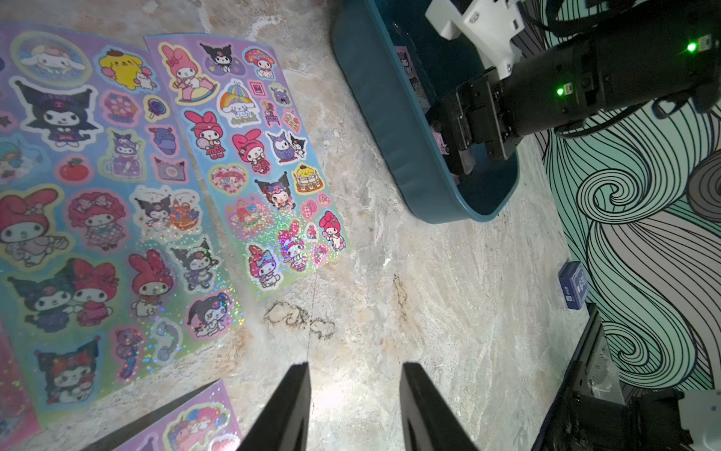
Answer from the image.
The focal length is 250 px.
Is the spot at (410, 115) in front of the spot at (168, 310), as seen from the camera?
no
closest to cam between the spot at (223, 297) and the table at (429, 292)?
the spot at (223, 297)
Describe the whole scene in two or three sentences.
Shiny sheets of cartoon character stickers lie on a pale, stone-patterned surface at the left. At the top right, a black robot arm with green lights reaches into a teal bin, and a small dark blue box sits at the right near a swirly patterned covering. Two dark gripper fingers poke in from the bottom edge, and more robotic hardware is visible at the lower right.
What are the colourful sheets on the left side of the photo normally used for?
They are normally used for peeling off stickers to decorate things such as notebooks or cards.
